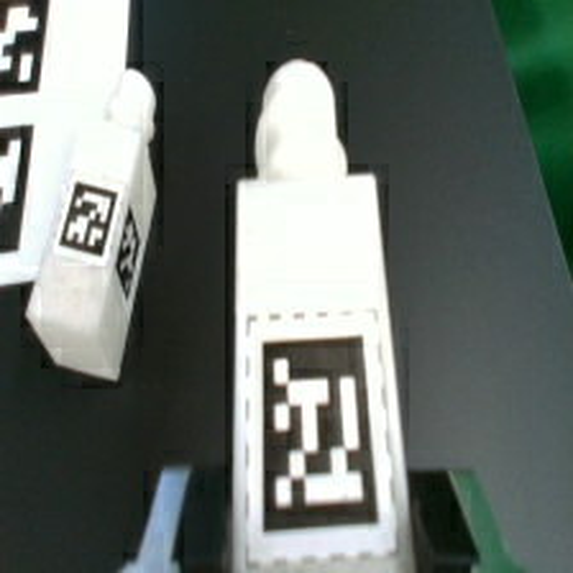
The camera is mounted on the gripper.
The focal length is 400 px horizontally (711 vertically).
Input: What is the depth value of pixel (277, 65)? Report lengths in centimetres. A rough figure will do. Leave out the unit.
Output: 26
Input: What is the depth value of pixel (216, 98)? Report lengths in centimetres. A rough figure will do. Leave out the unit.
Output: 25
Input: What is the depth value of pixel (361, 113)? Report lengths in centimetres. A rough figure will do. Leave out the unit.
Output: 25
